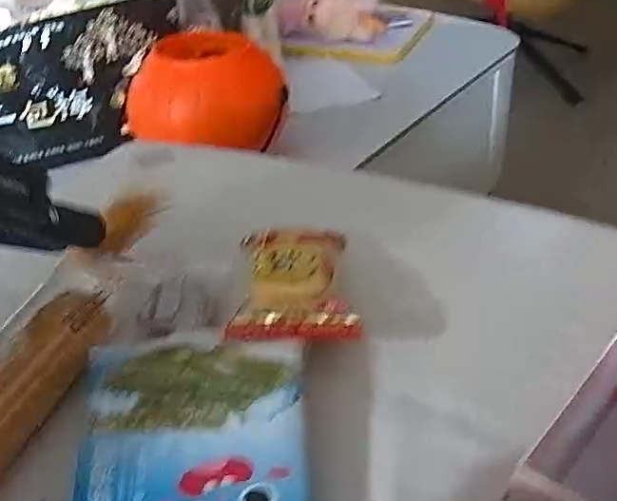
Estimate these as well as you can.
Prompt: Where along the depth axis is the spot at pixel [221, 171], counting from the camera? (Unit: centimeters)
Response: 45.4

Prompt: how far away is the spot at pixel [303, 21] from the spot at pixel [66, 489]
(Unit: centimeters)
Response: 84.1

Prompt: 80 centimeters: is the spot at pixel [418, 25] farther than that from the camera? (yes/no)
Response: yes

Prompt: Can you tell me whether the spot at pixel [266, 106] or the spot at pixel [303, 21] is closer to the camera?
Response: spot at pixel [266, 106]

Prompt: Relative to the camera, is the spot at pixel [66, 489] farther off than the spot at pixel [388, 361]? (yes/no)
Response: no

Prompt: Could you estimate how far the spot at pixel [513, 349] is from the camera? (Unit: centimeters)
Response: 30.9

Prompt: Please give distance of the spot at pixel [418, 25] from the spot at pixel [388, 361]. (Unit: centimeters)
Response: 87.0

